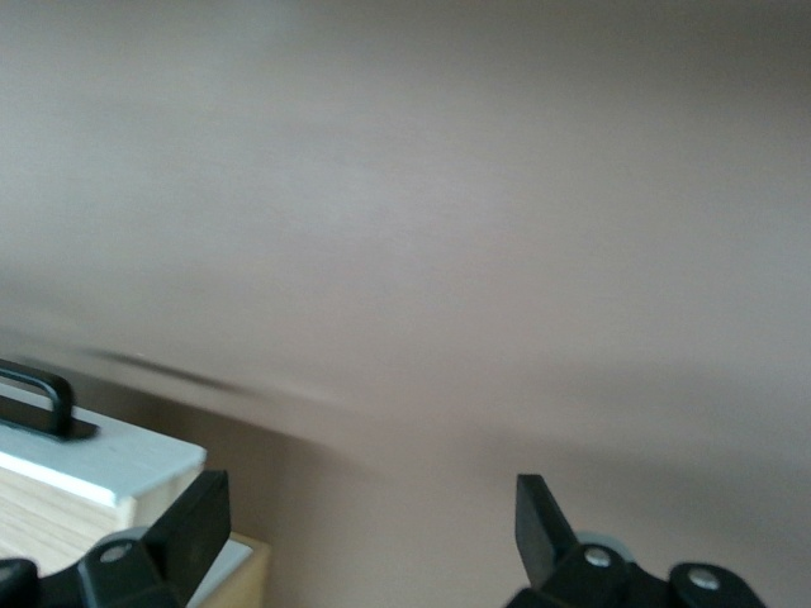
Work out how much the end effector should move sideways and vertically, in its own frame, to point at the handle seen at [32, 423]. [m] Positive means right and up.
-0.238, -0.037
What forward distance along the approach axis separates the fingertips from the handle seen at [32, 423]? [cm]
15.8
